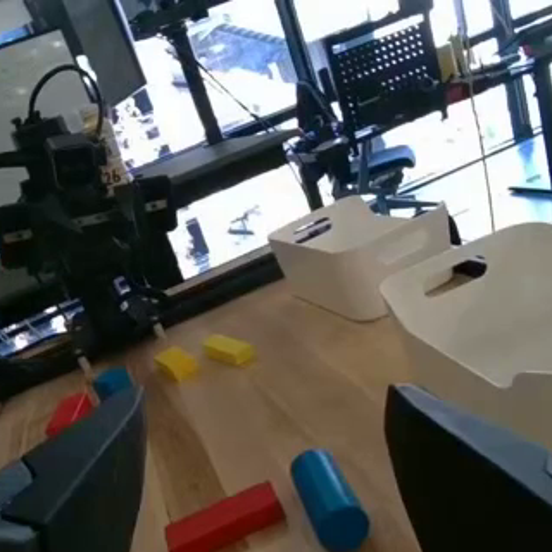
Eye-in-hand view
The z-distance from the camera to the yellow block at [226, 347] is 60 cm.
Taking its longest dimension, the blue cylinder at [337, 516] measures about 6 cm.
The width across the blue cylinder at [337, 516] works out to 3 cm.
